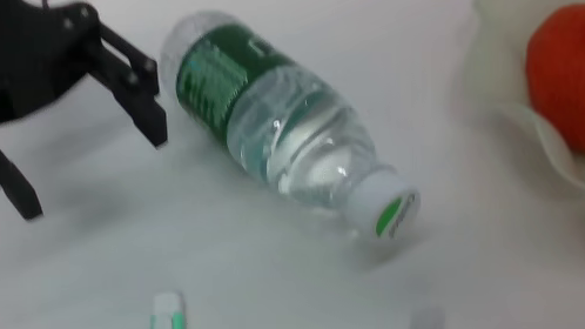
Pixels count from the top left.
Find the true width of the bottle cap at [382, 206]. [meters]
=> Approximately 0.03 meters
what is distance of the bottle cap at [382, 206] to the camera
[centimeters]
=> Approximately 31 centimeters
